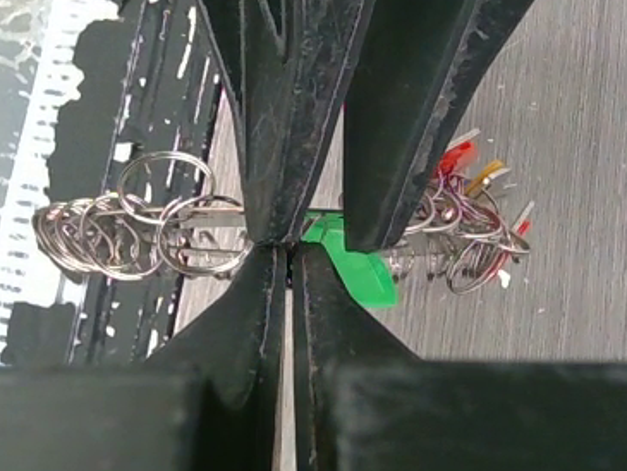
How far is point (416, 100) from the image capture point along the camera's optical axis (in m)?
0.12

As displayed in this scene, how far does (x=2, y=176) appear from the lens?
0.44 m

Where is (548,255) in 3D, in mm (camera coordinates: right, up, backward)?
(138, -11, -401)

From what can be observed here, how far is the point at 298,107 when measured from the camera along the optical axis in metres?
0.11

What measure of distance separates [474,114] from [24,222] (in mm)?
297

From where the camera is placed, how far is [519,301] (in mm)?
400

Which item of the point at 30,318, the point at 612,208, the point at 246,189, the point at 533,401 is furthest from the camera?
the point at 30,318

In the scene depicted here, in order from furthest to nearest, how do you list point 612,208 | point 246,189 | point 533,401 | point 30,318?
1. point 30,318
2. point 612,208
3. point 246,189
4. point 533,401

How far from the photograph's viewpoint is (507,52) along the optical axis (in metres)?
0.41

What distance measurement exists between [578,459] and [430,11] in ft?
0.33

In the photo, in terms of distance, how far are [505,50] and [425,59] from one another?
0.32 m

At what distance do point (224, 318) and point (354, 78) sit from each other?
0.223 feet

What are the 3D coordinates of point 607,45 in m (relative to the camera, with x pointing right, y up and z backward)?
(0.180, 0.116, -0.407)

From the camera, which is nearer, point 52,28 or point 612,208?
point 612,208

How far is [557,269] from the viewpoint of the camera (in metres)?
0.40

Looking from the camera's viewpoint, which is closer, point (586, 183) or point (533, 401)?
point (533, 401)

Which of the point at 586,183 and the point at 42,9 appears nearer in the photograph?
the point at 586,183

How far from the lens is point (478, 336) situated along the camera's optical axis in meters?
0.40

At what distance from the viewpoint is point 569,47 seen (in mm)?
409

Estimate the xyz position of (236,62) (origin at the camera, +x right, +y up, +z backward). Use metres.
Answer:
(-0.016, 0.035, -0.135)

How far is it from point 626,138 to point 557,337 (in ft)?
0.41

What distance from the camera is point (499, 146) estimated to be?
0.41 m

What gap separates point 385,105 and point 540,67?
315 mm
